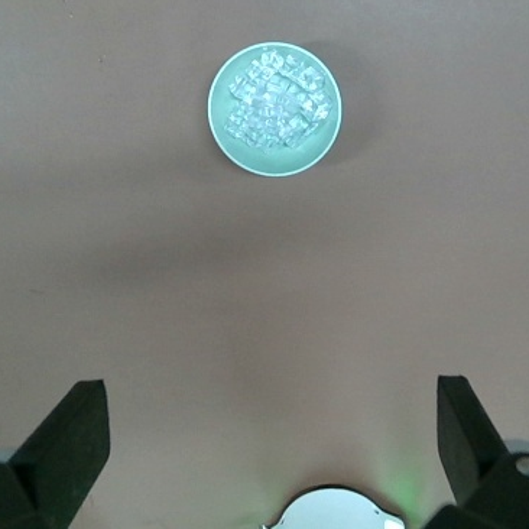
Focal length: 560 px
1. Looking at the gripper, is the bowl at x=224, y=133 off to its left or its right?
Left.
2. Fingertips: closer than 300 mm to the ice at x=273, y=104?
Nope.
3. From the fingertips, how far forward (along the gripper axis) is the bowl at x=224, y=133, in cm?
43.0 cm.
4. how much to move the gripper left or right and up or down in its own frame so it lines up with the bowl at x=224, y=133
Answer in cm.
Left: 7.3 cm and up: 6.3 cm.
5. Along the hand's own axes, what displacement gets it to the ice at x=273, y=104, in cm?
Left: 2.2 cm, up: 9.3 cm and forward: 43.4 cm.
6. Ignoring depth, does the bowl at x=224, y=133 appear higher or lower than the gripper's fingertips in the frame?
Higher.
